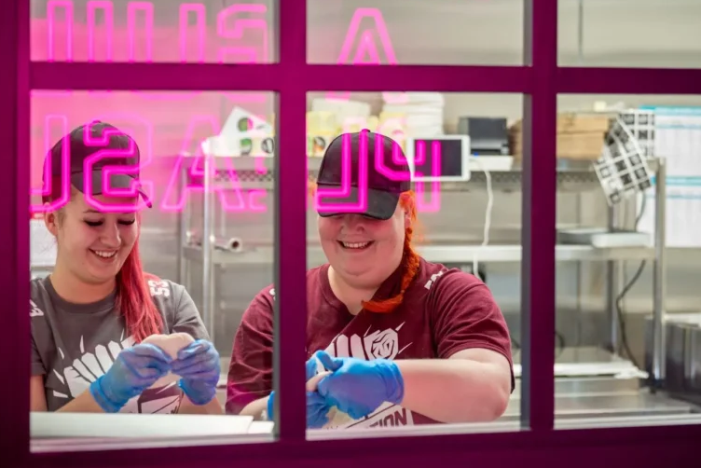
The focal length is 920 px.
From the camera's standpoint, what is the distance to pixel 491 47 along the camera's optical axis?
4.55 m

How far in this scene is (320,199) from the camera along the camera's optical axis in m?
2.68

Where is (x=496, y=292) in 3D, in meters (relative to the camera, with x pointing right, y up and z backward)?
(0.71, -0.28, -4.45)

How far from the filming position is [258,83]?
1.77 m

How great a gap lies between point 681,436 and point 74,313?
1739mm

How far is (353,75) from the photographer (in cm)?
178

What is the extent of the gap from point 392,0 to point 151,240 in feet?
5.45

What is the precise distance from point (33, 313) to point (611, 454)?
65.8 inches

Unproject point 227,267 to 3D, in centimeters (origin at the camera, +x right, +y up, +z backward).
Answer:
(-57, -15, -432)

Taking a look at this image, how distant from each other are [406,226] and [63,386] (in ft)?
3.60

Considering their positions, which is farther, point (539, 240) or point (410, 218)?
point (410, 218)

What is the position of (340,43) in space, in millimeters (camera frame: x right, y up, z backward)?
(-47, 912, -4393)

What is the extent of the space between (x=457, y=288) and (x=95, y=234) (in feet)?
3.55

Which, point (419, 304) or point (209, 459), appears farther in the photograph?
point (419, 304)

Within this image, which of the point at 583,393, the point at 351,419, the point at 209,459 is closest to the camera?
the point at 209,459

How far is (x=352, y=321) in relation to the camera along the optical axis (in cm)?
269

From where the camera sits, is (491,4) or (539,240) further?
(491,4)

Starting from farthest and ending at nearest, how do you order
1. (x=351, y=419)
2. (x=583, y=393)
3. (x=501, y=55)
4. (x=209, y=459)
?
(x=501, y=55) > (x=583, y=393) > (x=351, y=419) > (x=209, y=459)

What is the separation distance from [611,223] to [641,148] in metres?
0.45

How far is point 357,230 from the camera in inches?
106

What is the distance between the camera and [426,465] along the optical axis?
5.99 ft

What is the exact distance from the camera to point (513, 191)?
4.40m

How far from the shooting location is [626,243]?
3.91 meters
